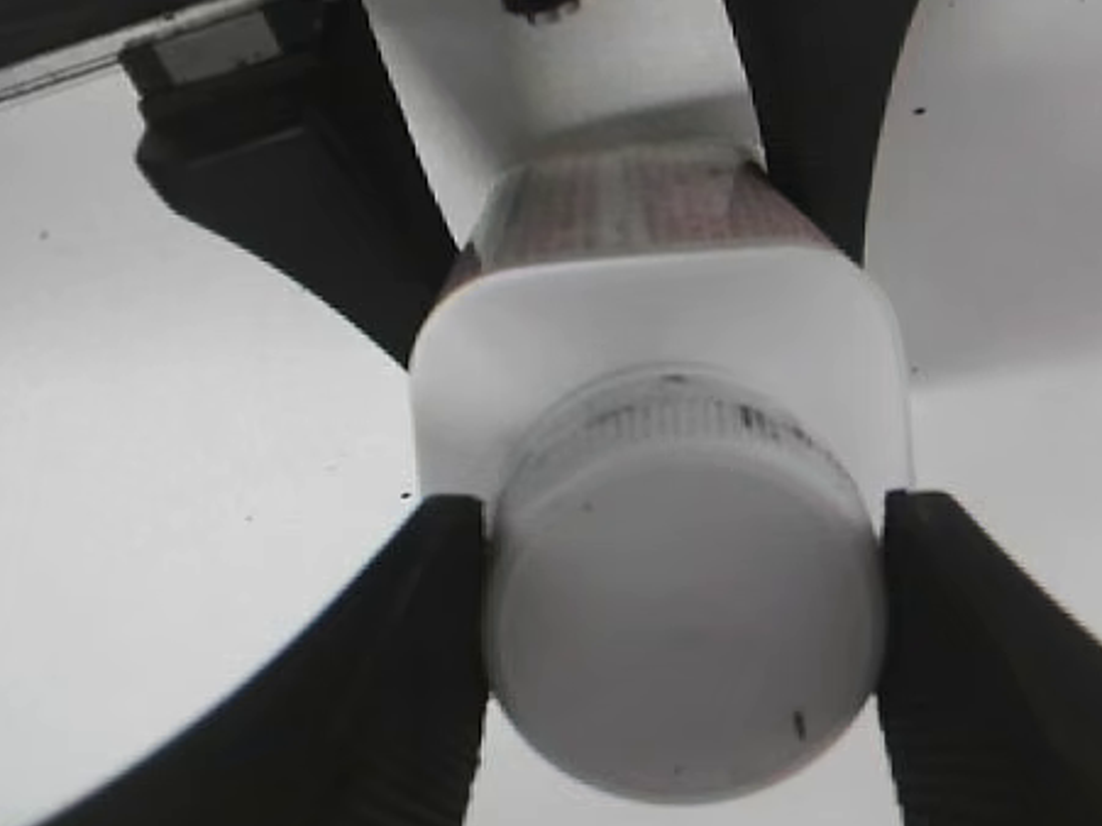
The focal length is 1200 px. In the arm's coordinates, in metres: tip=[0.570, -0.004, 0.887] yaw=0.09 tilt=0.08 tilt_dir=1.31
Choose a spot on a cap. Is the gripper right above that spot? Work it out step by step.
Cap: pixel (682, 634)
Going straight down, the gripper lands at: (687, 586)
Gap right in the image ~ -0.002 m
Gap up in the image ~ 0.002 m
Image right, in the arm's axes = (cos(yaw), sin(yaw)) = (cos(0.09), sin(0.09)) = (0.996, 0.090)
Image up, in the arm's axes = (-sin(yaw), cos(yaw)) = (-0.090, 0.996)
Move = gap right * image right + gap up * image up = -0.002 * (0.996, 0.090) + 0.002 * (-0.090, 0.996) = (-0.002, 0.002) m
Goal = tip + move = (0.570, -0.004) + (-0.002, 0.002) = (0.568, -0.002) m
Length of the move = sqrt((-0.002)**2 + 0.002**2) = 0.003 m
Lined up (within 0.02 m)? 0.003 < 0.02, so yes
